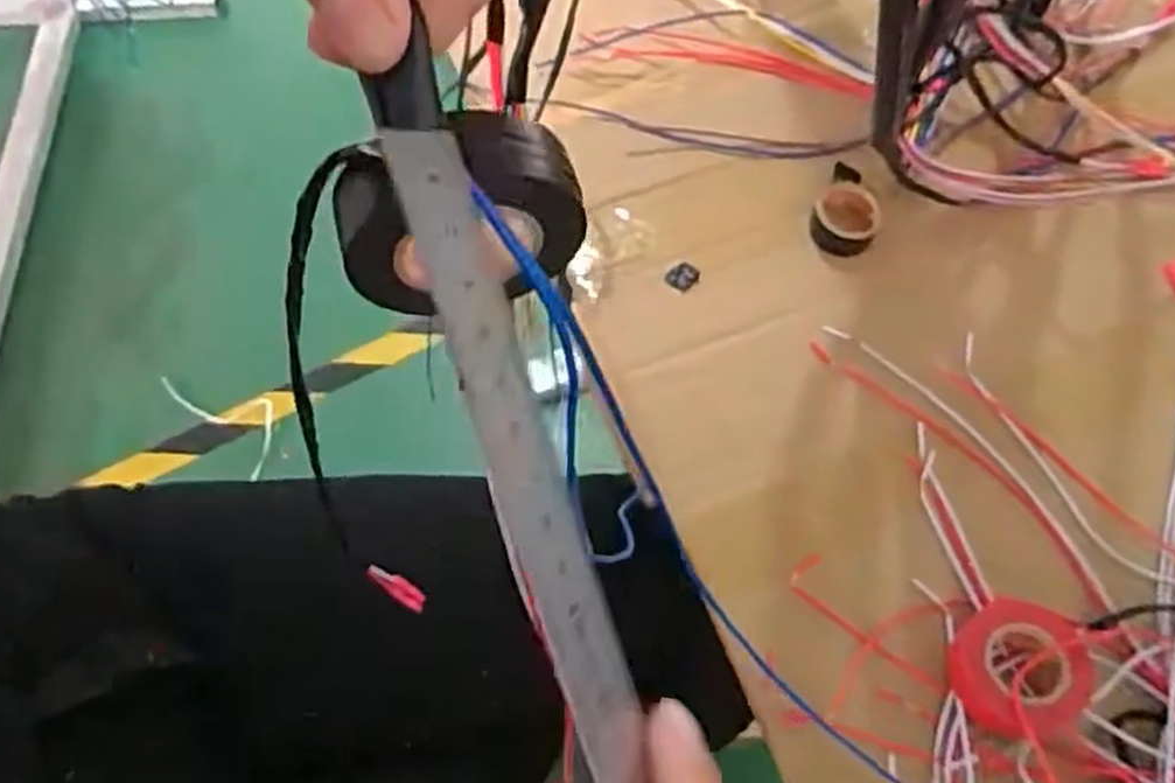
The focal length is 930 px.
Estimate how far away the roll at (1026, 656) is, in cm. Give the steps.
Edges: (946, 669), (1095, 669)
Real size ≈ 6.8 cm
Apparent size = 1095 - 946 = 149 px
Distance from the camera = focal length * real size / apparent size = 930 * 6.8 / 149 = 42.4 cm
